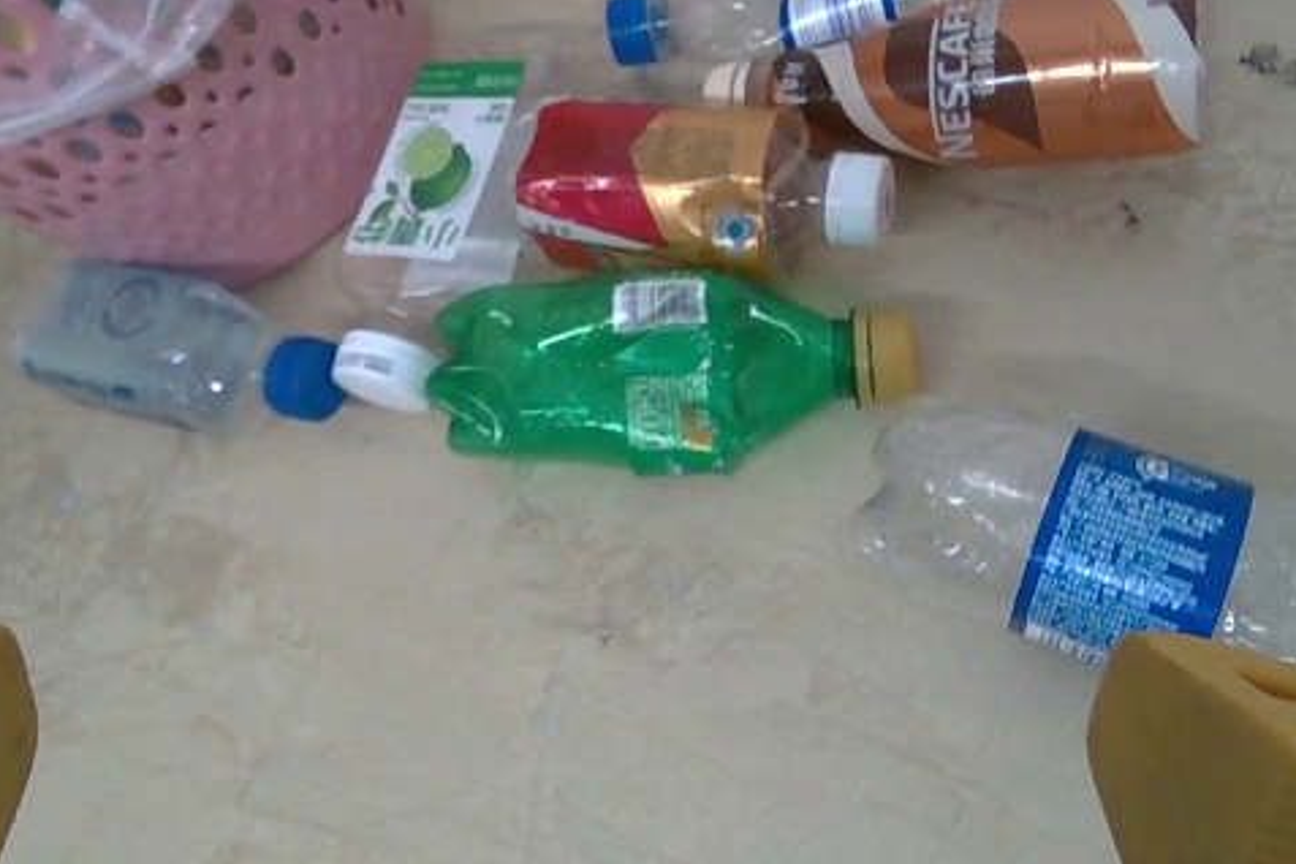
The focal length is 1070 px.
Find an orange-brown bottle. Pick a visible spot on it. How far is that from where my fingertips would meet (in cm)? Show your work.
Where the fingertips would meet: pixel (561, 681), depth ≈ 9.4 cm
Orange-brown bottle: pixel (1069, 69), depth ≈ 31.6 cm
Forward = object depth − fingertip depth = 31.6 − 9.4 = 22.2 cm
Right of the fingertips ≈ 15.2 cm
Down from the fingertips ≈ -10.1 cm
Distance = √(forward² + right² + down²) = √(22.2² + 15.2² + (-10.1)²) = 28.7 cm
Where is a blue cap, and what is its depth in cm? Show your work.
Pixel: (302, 389)
Opposite edges: (305, 338), (305, 419)
Size in the image = 419 − 338 = 81 px
Real size ≈ 3.1 cm
Depth = focal length × real size ÷ size in the image = 1070 × 3.1 ÷ 81 = 41.0 cm
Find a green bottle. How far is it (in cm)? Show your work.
Pixel: (648, 370)
Opposite edges: (436, 373), (916, 373)
Size in the image = 916 − 436 = 480 px
Real size ≈ 15.5 cm
Depth = focal length × real size ÷ size in the image = 1070 × 15.5 ÷ 480 = 34.6 cm
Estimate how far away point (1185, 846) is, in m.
0.081
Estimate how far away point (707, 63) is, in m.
0.426
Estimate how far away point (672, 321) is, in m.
0.349
